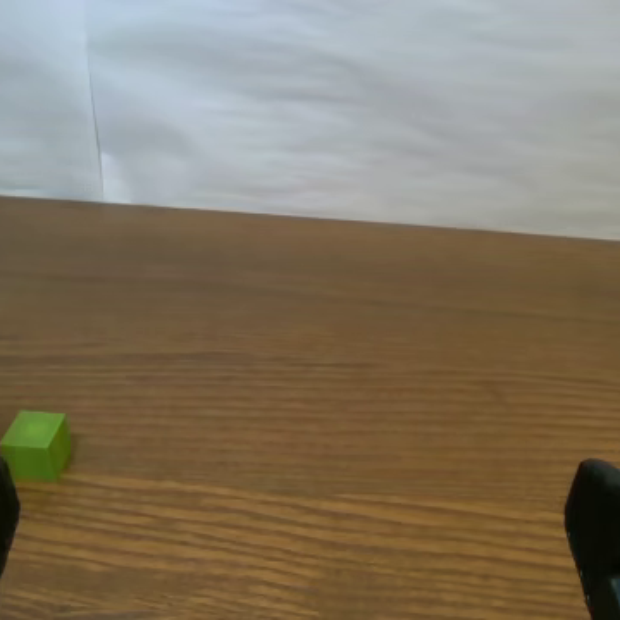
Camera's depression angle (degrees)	32 degrees
